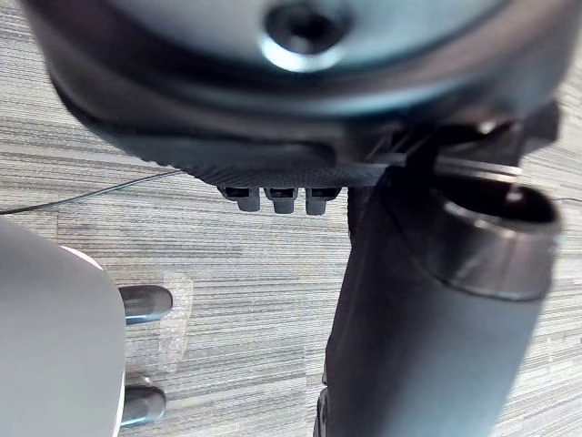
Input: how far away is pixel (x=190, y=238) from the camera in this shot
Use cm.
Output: 54.4
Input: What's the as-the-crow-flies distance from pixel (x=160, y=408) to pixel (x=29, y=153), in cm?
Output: 50.7
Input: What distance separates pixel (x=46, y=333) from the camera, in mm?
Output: 111
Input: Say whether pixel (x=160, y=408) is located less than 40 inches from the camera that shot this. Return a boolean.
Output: true
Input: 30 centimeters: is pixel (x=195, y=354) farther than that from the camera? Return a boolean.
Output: true
